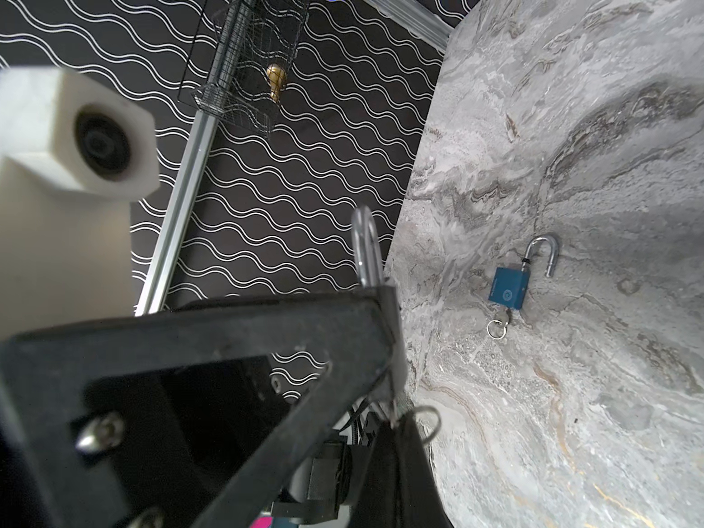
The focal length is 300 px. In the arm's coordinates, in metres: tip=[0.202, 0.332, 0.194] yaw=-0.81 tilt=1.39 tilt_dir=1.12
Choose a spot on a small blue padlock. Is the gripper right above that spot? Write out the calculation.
Small blue padlock: pixel (509, 279)
Going straight down, the gripper lands at: (393, 436)
Offset right in the picture ≈ -0.063 m, ignoring height (the point only appears right of the landing spot because of the viewpoint)
Offset up in the picture ≈ 0.159 m
Picture right, in the arm's axes = (cos(yaw), sin(yaw)) = (cos(-0.81), sin(-0.81)) = (0.689, -0.724)
Picture up, in the arm's axes = (-sin(yaw), cos(yaw)) = (0.724, 0.689)
Move = offset right × picture right + offset up × picture up = -0.063 × (0.689, -0.724) + 0.159 × (0.724, 0.689) = (0.072, 0.155) m
Target = tip + move = (0.202, 0.332) + (0.072, 0.155) = (0.274, 0.487) m
Length of the move = √(0.072² + 0.155²) = 0.171 m
Lined up (within 0.02 m)? 0.171 ≥ 0.02, so no
